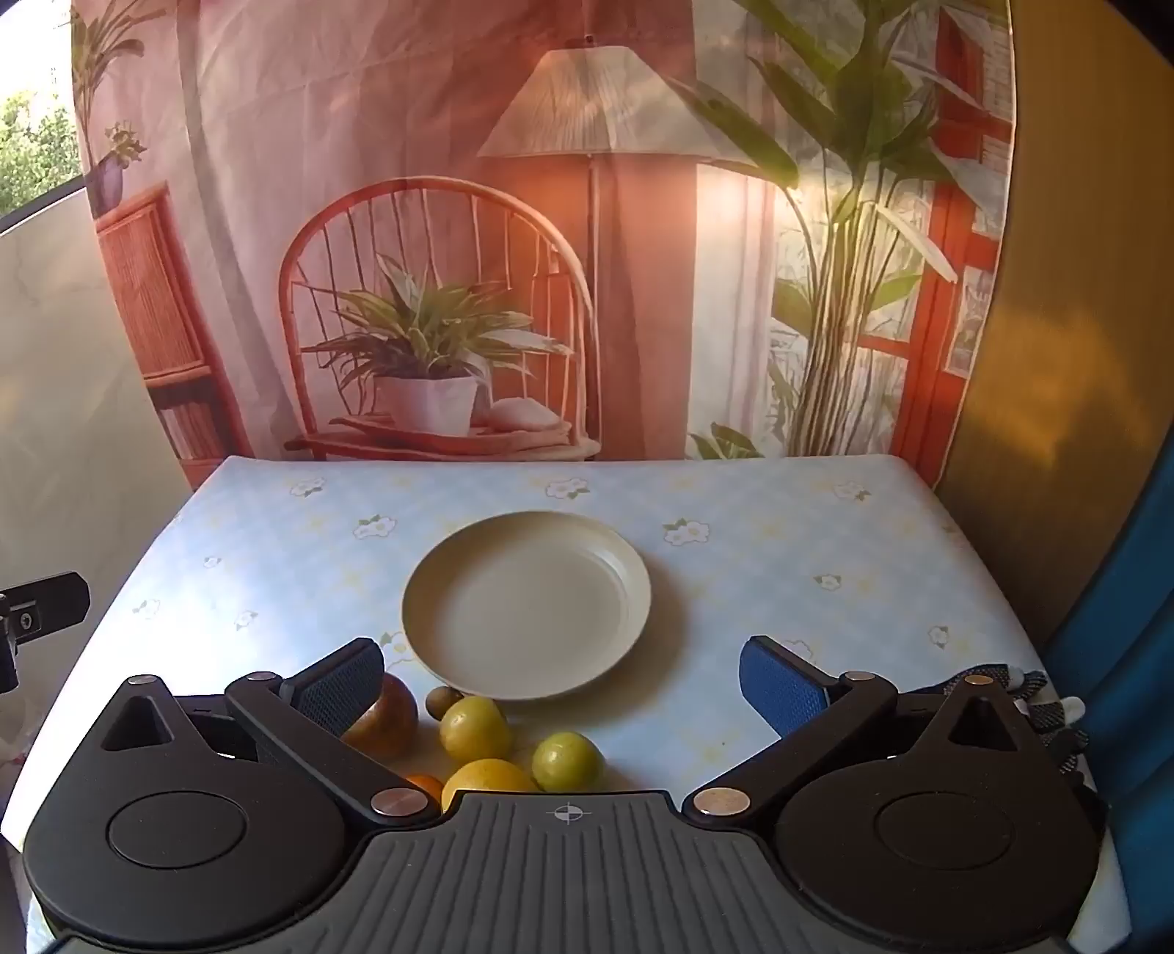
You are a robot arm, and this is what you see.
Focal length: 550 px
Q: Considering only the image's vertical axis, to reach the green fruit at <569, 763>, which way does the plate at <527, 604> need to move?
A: down
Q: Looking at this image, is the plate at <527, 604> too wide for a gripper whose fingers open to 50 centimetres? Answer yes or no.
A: No
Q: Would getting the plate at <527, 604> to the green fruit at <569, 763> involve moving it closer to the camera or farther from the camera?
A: closer
